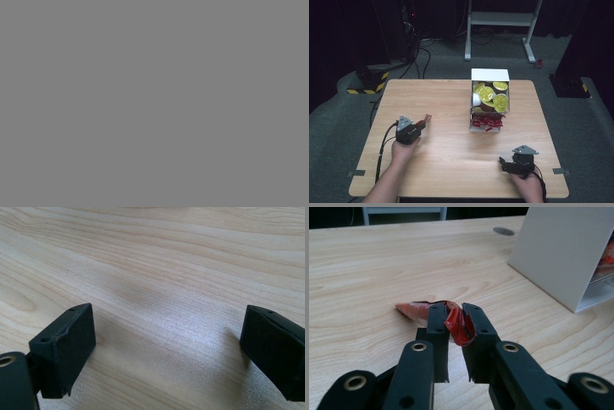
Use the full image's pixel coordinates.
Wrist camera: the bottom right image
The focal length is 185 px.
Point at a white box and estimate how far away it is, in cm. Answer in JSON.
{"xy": [560, 254], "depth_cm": 22.3}
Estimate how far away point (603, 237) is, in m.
0.184
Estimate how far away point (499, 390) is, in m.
0.070
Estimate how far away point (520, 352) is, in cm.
6.9
